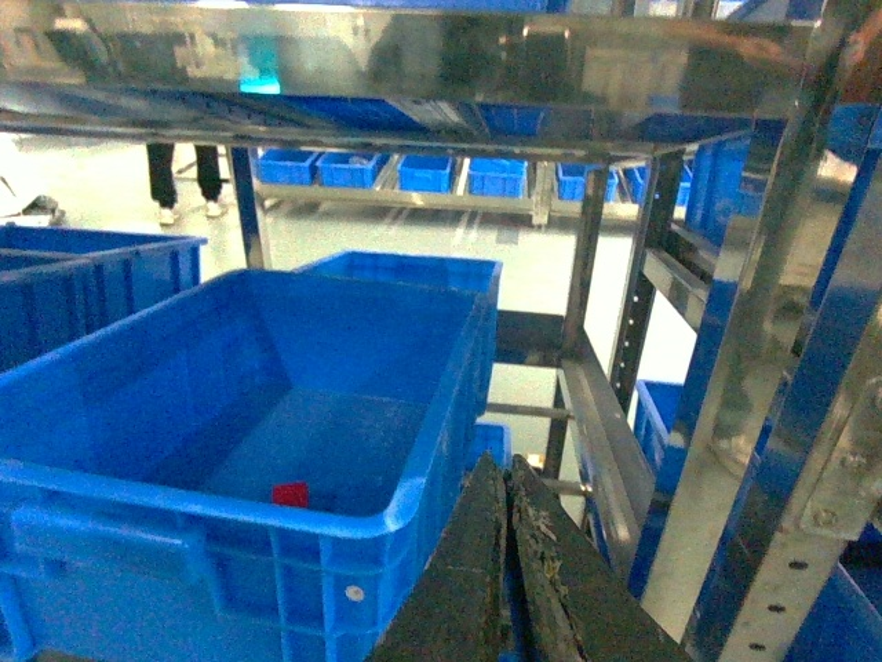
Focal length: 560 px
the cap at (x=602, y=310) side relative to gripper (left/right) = No cap in view.
